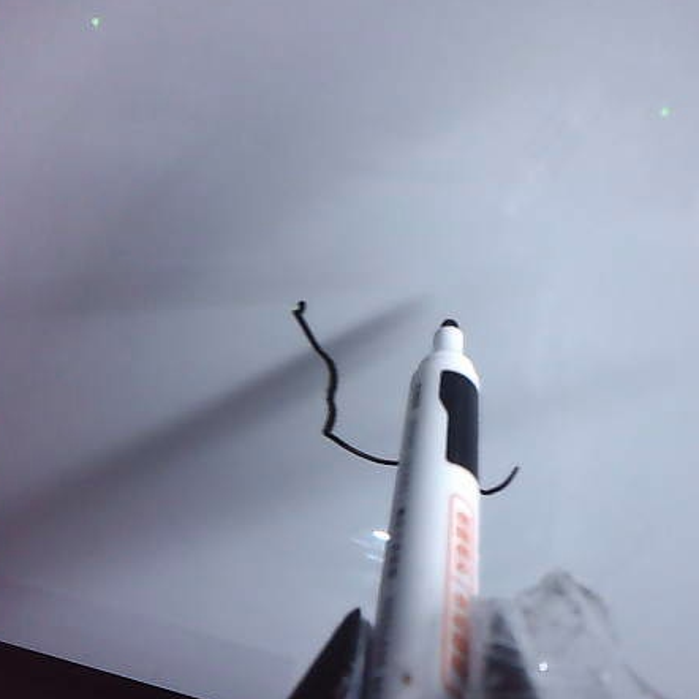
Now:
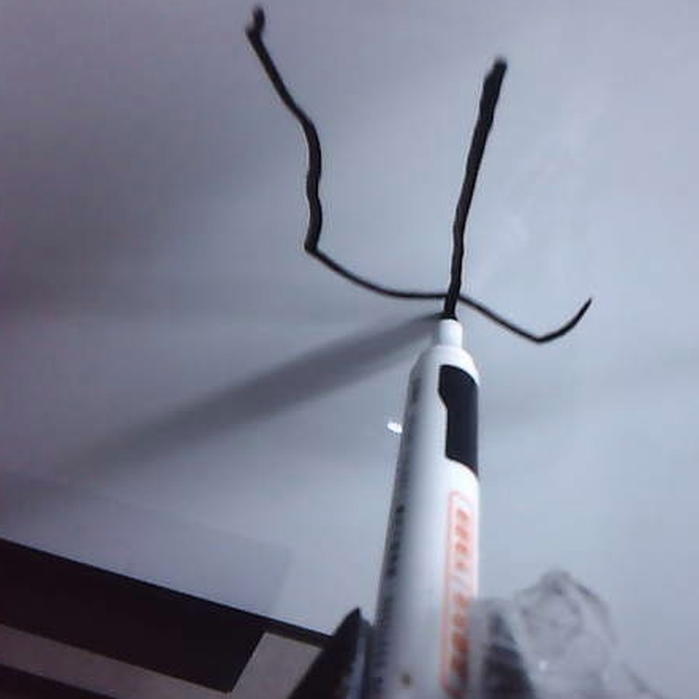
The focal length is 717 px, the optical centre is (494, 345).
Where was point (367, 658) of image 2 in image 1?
on the gripper
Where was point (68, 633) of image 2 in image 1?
out of view
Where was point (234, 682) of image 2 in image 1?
out of view
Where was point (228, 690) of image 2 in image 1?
out of view
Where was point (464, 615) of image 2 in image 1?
on the gripper
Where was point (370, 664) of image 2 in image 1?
on the gripper
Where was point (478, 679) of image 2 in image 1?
on the gripper
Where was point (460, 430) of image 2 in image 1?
on the gripper
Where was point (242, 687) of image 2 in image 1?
out of view
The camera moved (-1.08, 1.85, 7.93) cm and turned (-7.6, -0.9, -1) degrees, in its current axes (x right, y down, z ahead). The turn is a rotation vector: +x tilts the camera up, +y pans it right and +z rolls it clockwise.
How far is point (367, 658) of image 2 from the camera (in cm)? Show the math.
Same point in image 1: it moves with the camera, so can't triangulate
Depth by eye ≈ 8.7 cm
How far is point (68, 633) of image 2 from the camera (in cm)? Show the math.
Same point in image 1: out of view, so can't triangulate
Depth by eye ≈ 34.4 cm
